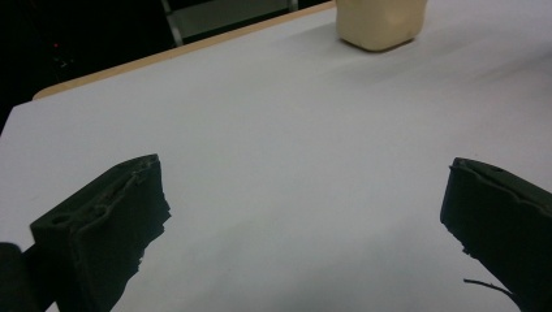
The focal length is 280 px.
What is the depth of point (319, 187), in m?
0.19
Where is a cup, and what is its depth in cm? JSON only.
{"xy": [380, 22], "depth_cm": 30.0}
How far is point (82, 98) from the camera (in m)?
0.34
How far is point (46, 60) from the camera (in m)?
1.19
